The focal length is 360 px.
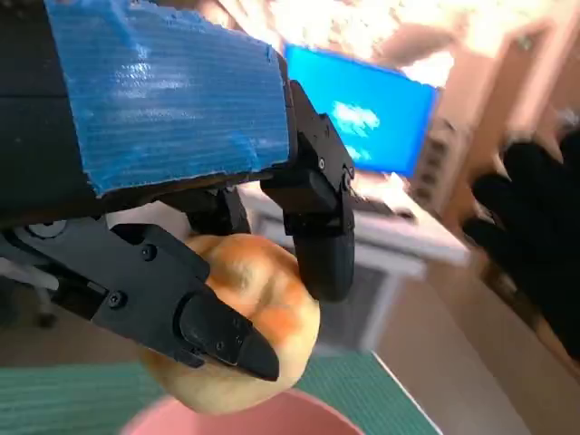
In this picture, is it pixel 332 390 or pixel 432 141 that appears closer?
pixel 332 390

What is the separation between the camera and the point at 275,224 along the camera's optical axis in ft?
3.334

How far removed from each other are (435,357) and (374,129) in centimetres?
128.1

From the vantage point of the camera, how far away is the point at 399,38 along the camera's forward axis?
3330 millimetres

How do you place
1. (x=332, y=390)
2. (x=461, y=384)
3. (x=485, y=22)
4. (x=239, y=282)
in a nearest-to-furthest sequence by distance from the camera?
(x=239, y=282) < (x=332, y=390) < (x=461, y=384) < (x=485, y=22)

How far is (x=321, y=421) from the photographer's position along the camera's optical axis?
285 mm

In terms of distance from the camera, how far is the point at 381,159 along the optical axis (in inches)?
47.05

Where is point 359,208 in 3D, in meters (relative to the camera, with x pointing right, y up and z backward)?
(0.219, 0.034, -1.107)

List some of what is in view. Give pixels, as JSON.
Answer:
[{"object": "bun", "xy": [288, 331]}]

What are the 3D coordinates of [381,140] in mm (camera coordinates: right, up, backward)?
(306, 263, -1169)

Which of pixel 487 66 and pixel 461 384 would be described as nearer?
pixel 461 384

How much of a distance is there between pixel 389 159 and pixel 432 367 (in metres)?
1.121

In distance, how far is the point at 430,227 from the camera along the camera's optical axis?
1134 mm

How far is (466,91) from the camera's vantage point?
3.517 metres

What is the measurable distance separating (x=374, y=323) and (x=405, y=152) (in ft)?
1.985

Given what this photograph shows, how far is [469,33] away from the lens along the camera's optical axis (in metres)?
3.397

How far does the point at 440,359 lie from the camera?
1.804m

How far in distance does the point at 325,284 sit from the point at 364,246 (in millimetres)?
891
